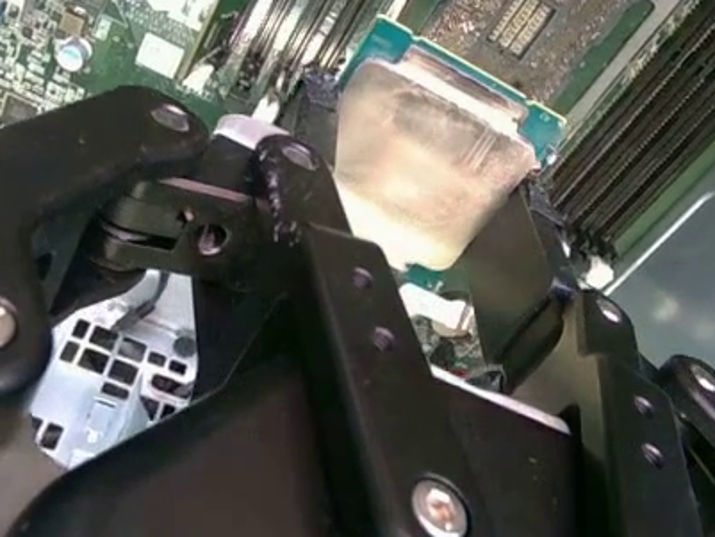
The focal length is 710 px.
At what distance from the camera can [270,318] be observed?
93 mm

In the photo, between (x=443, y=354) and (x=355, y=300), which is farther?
(x=443, y=354)

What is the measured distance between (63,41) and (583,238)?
19.2 centimetres

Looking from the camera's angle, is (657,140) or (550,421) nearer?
(550,421)

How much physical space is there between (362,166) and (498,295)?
38 mm

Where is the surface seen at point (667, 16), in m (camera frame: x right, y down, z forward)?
(0.096, -0.078, 0.211)

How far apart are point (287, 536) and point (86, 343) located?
26.8 centimetres

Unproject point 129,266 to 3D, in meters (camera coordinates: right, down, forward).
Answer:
(-0.032, 0.000, 0.100)

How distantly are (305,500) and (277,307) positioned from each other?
3.1 cm

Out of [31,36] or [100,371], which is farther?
[100,371]

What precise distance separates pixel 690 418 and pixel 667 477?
0.026 m

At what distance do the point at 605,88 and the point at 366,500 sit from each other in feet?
0.654

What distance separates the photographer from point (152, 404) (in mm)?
304

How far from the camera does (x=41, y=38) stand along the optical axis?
0.226 metres

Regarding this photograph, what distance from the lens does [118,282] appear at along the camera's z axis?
0.325ft

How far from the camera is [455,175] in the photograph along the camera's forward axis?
146 millimetres

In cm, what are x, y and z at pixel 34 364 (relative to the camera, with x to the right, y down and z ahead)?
(-2.8, 0.8, 6.3)

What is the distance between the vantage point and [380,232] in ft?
0.511

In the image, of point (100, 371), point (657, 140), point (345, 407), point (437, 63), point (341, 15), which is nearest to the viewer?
point (345, 407)

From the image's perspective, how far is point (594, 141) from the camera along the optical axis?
24.0cm

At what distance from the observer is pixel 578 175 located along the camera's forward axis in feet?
0.819

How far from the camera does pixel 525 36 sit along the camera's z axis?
0.215 metres

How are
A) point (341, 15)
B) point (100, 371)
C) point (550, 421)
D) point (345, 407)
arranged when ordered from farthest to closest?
point (100, 371)
point (341, 15)
point (550, 421)
point (345, 407)
